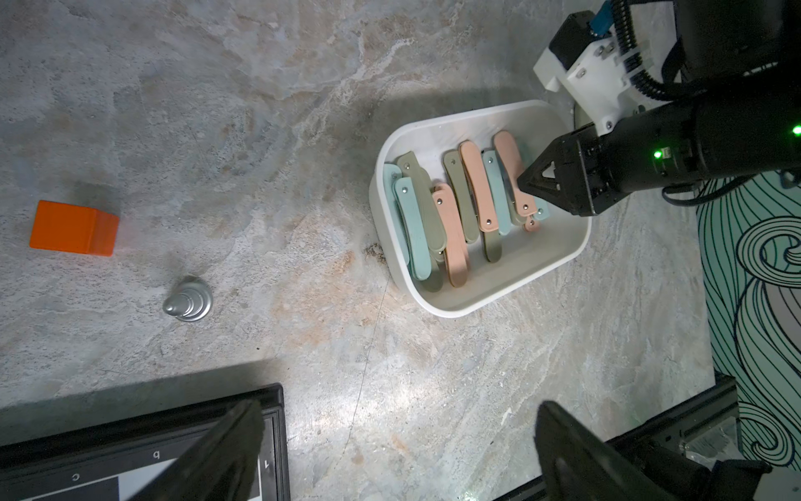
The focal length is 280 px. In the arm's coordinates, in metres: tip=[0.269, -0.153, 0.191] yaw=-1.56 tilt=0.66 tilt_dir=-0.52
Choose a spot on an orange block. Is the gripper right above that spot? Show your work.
Orange block: at (71, 228)
Spot straight below the gripper: (324, 329)
Gap right in the picture: about -0.165 m
Gap up in the picture: about 0.075 m
Picture right, in the arm's axes = (cos(yaw), sin(yaw)) = (cos(-1.56), sin(-1.56)) = (0.011, -1.000)
Picture up, in the arm's axes = (-sin(yaw), cos(yaw)) = (1.000, 0.011)
Move = gap right * picture right + gap up * picture up = -0.165 * (0.011, -1.000) + 0.075 * (1.000, 0.011) = (0.073, 0.166) m
Target = tip + move = (0.269, -0.153) + (0.073, 0.166) = (0.342, 0.013) m
Distance to move = sqrt(0.073^2 + 0.166^2) = 0.181 m
Lined up (within 0.02 m)? 0.181 >= 0.02, so no
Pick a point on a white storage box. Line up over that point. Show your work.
White storage box: at (535, 253)
Spot straight below the gripper: (324, 329)
Gap right in the picture: about 0.233 m
Gap up in the picture: about 0.072 m
Picture right, in the arm's axes = (cos(yaw), sin(yaw)) = (cos(-1.56), sin(-1.56)) = (0.011, -1.000)
Picture up, in the arm's axes = (-sin(yaw), cos(yaw)) = (1.000, 0.011)
Move = gap right * picture right + gap up * picture up = 0.233 * (0.011, -1.000) + 0.072 * (1.000, 0.011) = (0.075, -0.232) m
Target = tip + move = (0.269, -0.153) + (0.075, -0.232) = (0.344, -0.385) m
Distance to move = sqrt(0.075^2 + (-0.232)^2) = 0.244 m
Already lined up (within 0.02 m)? 0.244 >= 0.02, so no
